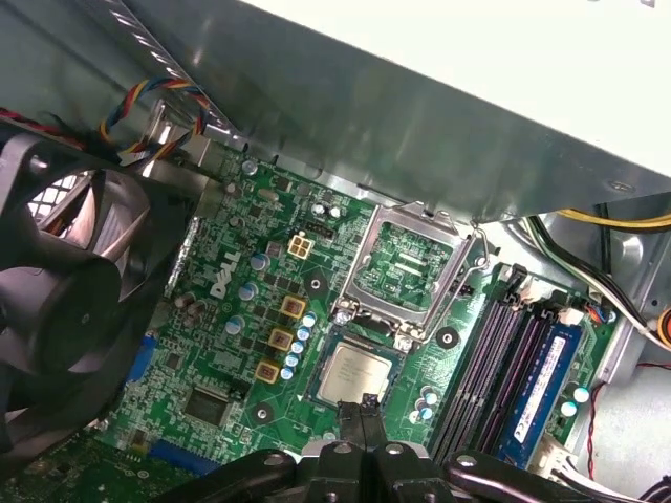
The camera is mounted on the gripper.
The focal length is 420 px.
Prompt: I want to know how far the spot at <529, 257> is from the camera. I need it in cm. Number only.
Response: 22.4

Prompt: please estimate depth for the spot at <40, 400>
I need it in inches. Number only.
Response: 5.3

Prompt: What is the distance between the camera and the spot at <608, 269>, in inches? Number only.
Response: 8.7

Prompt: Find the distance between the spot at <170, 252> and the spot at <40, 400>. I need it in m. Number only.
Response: 0.066

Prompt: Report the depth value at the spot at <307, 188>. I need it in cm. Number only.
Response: 21.5

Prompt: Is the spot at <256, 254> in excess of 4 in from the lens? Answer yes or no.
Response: Yes

